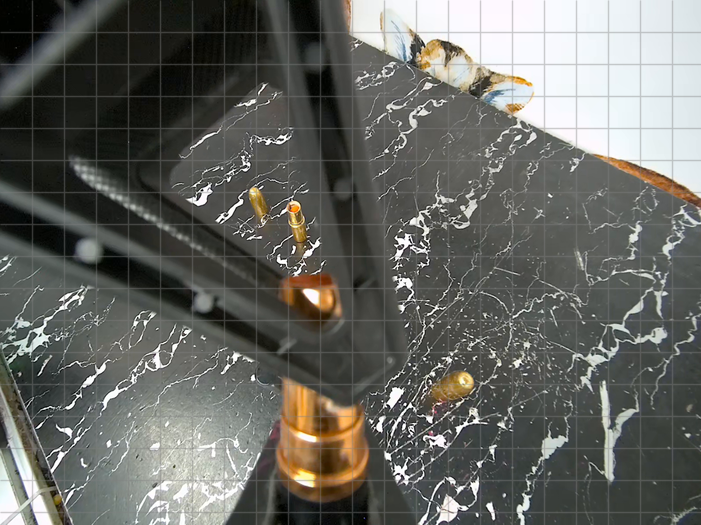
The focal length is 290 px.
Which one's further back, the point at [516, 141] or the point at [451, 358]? the point at [516, 141]
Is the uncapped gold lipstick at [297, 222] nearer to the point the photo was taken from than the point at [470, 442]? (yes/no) no
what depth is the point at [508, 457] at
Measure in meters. 0.279 meters
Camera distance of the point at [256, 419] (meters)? 0.287 meters
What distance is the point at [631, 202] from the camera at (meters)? 0.401 meters
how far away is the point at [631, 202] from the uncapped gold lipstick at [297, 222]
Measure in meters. 0.416 meters
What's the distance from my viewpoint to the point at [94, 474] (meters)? 0.262 meters
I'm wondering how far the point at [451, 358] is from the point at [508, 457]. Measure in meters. 0.089 meters
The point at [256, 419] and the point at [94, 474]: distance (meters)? 0.161 meters
